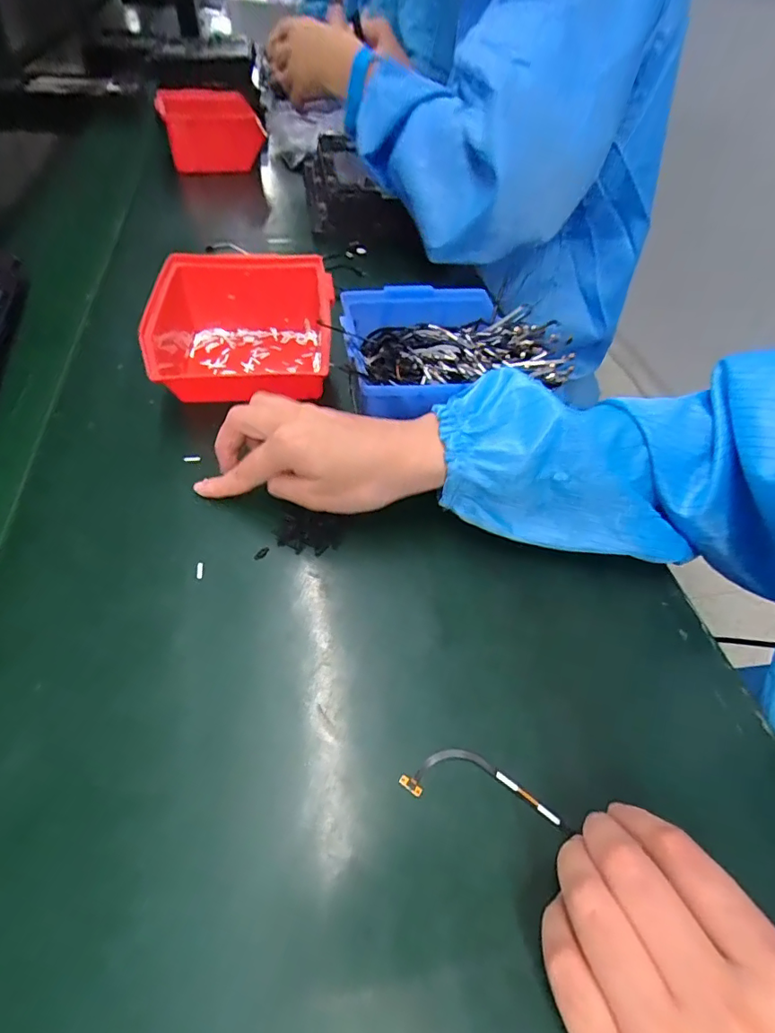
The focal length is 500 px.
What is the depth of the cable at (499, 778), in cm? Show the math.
Edge pixels: (399, 782), (567, 825)
True span: about 7.8 cm
Apparent span = sqrt((567 - 399)^2 + (825 - 782)^2) = 173 px
Distance from the camera = focal length * true span / apparent span = 500 * 7.8 / 173 = 22.5 cm
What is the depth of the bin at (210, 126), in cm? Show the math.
Edge pixels: (166, 131), (265, 131)
True span: about 13.8 cm
Apparent span = 265 - 166 = 99 px
Distance from the camera = focal length * true span / apparent span = 500 * 13.8 / 99 = 69.7 cm
